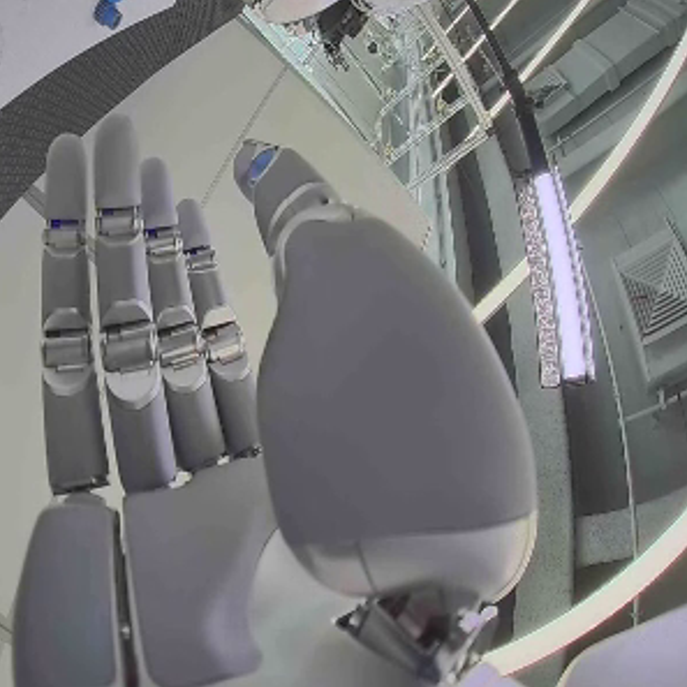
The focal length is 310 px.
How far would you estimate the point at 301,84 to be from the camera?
1051 millimetres

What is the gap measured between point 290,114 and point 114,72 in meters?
0.90

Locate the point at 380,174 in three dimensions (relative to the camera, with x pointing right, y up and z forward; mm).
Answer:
(174, 569, 1258)

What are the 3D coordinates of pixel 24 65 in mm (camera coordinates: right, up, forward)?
(-235, 158, 107)

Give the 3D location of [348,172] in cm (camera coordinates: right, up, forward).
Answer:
(3.2, 55.4, 119.5)

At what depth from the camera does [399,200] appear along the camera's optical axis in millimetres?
1325

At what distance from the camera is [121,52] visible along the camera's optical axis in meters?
0.24

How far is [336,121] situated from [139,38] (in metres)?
0.99

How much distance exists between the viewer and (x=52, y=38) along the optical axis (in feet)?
0.39

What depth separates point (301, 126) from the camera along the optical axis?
1.08 meters

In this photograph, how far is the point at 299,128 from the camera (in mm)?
1074

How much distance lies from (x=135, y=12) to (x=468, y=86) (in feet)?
4.14

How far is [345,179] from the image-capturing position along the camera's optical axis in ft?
3.92

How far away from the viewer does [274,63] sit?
980 mm

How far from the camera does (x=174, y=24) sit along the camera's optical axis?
31.6 centimetres
